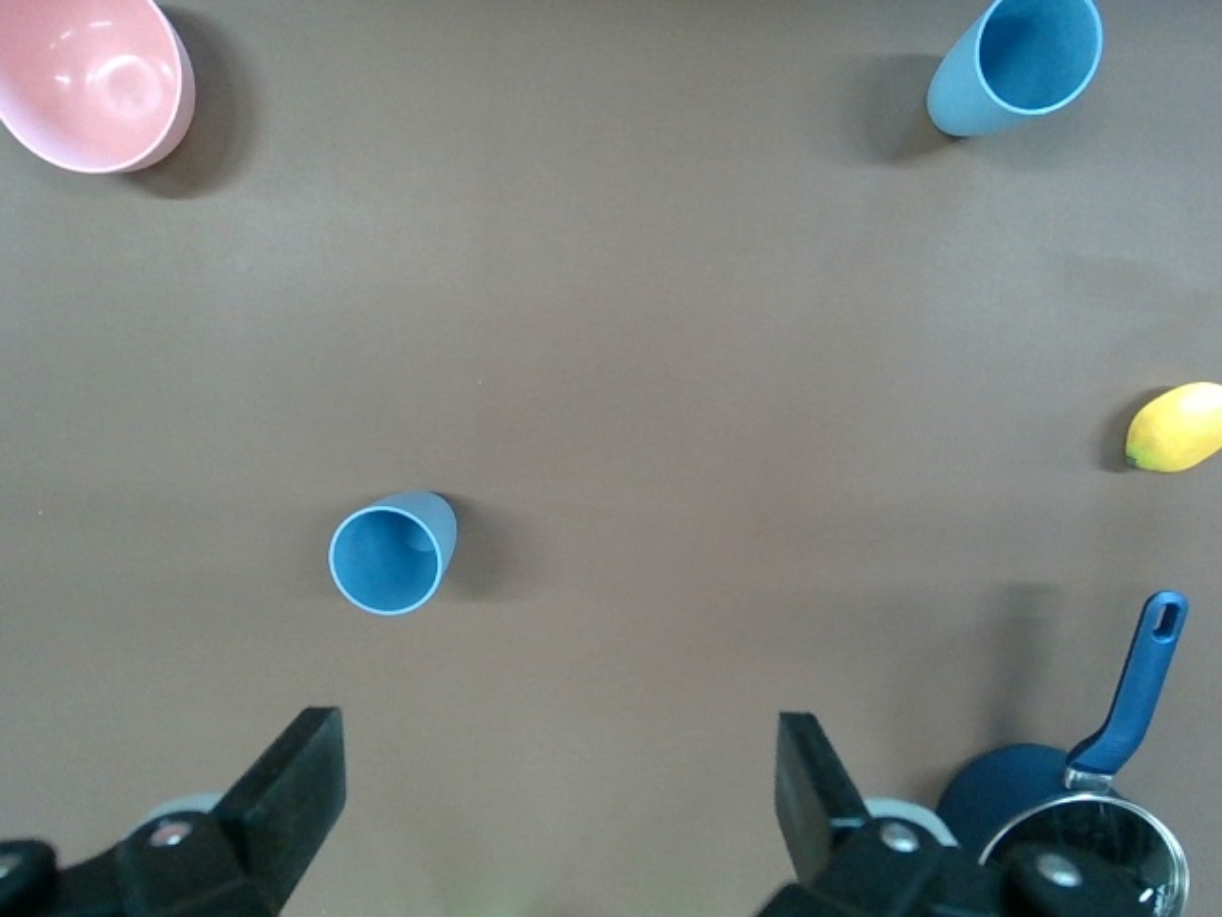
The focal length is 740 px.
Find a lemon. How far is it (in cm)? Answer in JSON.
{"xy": [1173, 428], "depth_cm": 56.1}
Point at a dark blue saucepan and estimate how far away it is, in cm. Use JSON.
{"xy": [1068, 831], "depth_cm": 58.5}
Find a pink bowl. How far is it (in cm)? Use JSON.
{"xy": [94, 77], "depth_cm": 54.1}
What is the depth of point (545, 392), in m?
0.597
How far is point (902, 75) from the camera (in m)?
0.554
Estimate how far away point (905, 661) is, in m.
0.639
